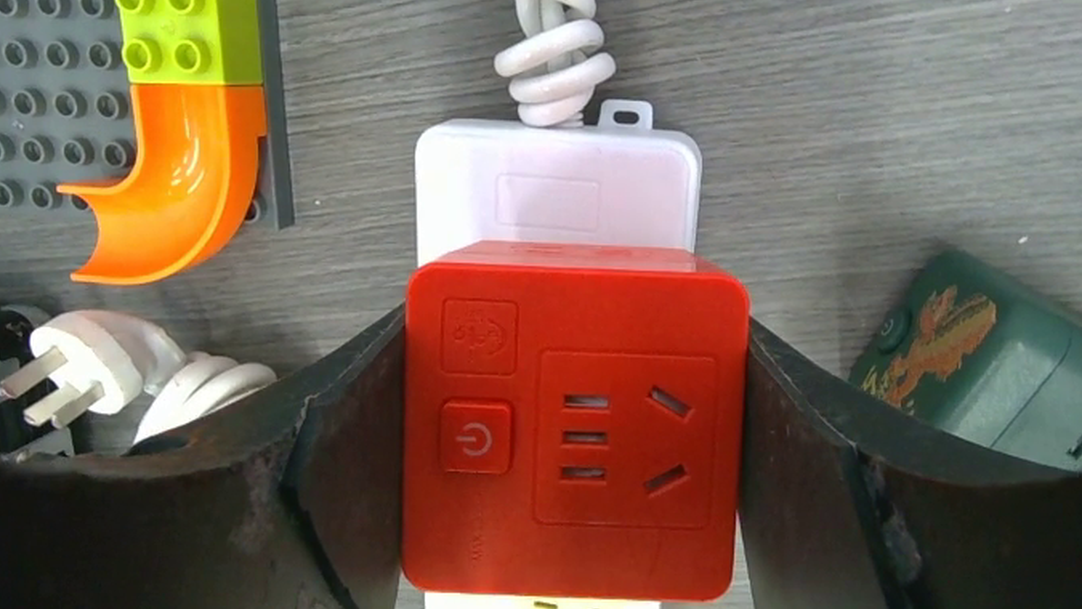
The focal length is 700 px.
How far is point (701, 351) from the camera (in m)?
0.119
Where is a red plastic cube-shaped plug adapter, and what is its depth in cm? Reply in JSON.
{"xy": [576, 343], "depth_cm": 12.0}
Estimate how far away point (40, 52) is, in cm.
22.9
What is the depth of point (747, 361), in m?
0.121
